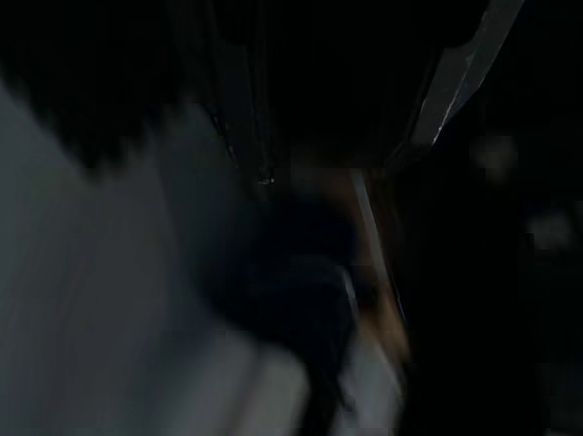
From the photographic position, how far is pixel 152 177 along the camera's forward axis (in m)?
0.79

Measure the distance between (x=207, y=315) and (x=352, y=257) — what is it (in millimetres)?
385

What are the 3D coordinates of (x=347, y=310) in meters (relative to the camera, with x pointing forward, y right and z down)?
(0.889, 0.125, 0.207)

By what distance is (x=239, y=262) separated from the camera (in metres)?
0.91

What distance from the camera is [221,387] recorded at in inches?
32.91

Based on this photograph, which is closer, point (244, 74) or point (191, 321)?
point (244, 74)

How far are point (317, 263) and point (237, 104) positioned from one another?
88.6 centimetres

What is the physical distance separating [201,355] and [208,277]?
0.16 meters

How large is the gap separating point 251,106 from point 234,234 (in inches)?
33.12

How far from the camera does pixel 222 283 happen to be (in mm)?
875

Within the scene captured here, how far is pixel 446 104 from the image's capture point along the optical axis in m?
0.07

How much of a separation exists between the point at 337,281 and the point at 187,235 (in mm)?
352

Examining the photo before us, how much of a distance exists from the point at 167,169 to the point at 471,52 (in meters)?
0.79

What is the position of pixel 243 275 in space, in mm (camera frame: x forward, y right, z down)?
(907, -110, 130)

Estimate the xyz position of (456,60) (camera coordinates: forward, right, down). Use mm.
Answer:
(66, 27, -26)

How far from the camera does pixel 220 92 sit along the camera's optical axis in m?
0.07

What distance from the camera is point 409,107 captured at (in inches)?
2.97

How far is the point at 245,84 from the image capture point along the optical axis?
2.71 inches

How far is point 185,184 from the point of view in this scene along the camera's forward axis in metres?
0.83

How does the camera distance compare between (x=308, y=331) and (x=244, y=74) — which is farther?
(x=308, y=331)
